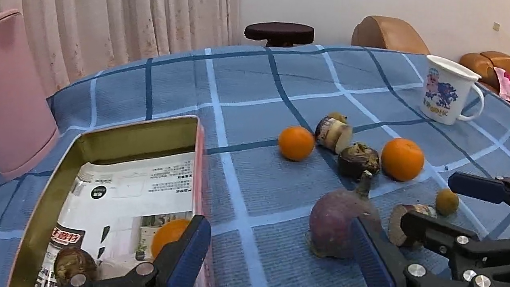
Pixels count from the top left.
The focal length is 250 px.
If this photo were cropped to just its right half, would most of the white printed mug survive the crop?
[1] no [2] yes
Answer: 2
A point one quarter of the way from the white printed mug toward the small fruit at 295,140 lies on which side of the white printed mug, right or left?
[1] right [2] left
Answer: 2
Turn the image upside down: which of the small fruit at 295,140 or the white printed mug would now appear higher?
[1] the small fruit [2] the white printed mug
Answer: 1
